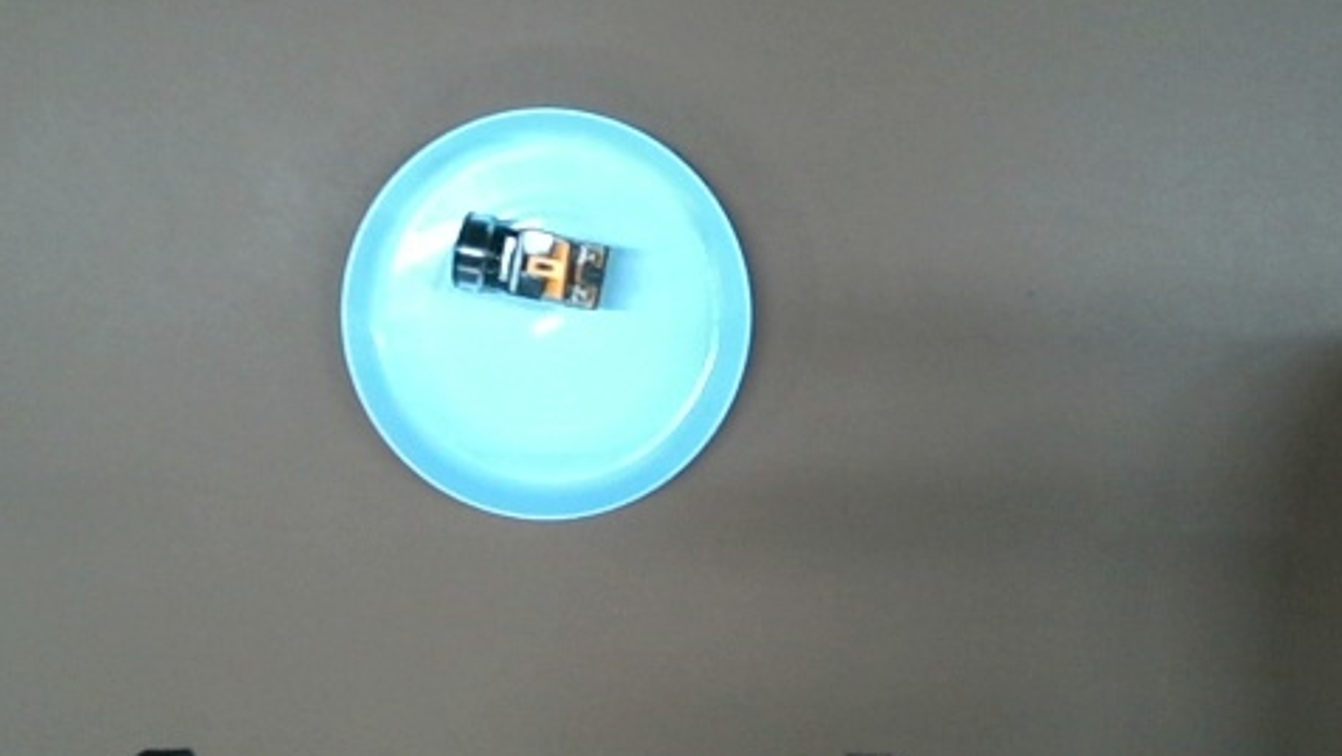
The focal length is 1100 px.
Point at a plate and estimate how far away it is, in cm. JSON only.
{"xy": [551, 416], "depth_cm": 51.4}
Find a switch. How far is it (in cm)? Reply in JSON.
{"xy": [539, 266], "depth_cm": 47.7}
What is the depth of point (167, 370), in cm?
52.6
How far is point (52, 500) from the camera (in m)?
0.537
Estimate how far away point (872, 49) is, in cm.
49.0
